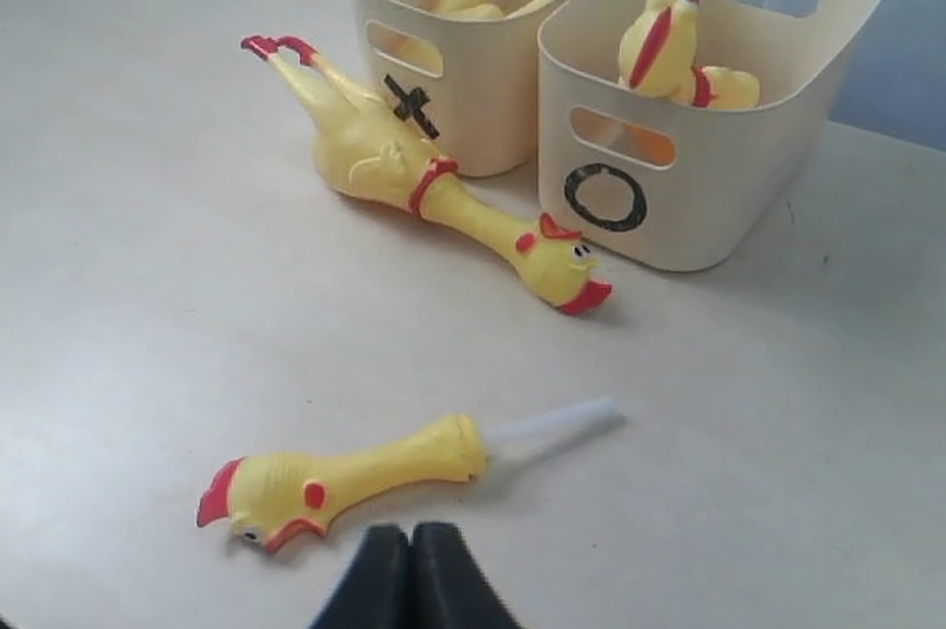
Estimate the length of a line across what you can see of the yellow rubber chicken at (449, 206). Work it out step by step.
True span ≈ 27.2 cm
Opposite edges: (301, 103), (592, 307)
Span in pixels = √((592 − 301)² + (307 − 103)²) = 355 px
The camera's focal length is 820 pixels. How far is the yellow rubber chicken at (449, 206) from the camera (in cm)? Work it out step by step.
Distance = focal length × true span ÷ span in pixels = 820 × 27.2 ÷ 355 = 62.8 cm
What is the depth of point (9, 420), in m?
0.550
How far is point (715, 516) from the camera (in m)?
0.473
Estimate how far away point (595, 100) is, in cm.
52.6
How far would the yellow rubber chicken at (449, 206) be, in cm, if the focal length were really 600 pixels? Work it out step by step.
Distance = focal length × true span ÷ span in pixels = 600 × 27.2 ÷ 355 = 46.0 cm
